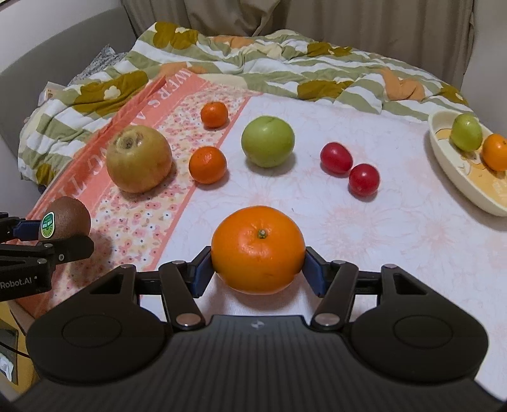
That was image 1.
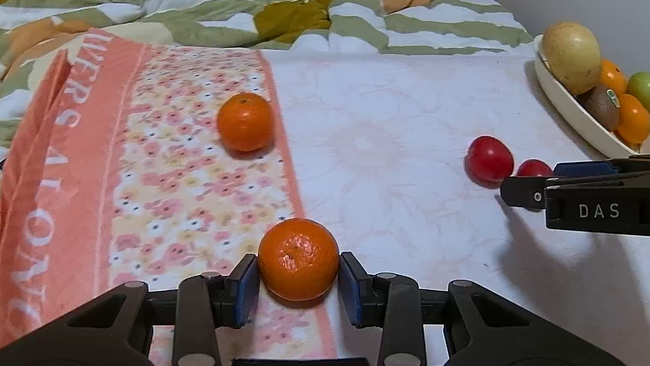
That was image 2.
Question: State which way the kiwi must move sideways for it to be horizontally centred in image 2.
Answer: Left.

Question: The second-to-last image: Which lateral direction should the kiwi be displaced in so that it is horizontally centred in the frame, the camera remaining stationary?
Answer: Right.

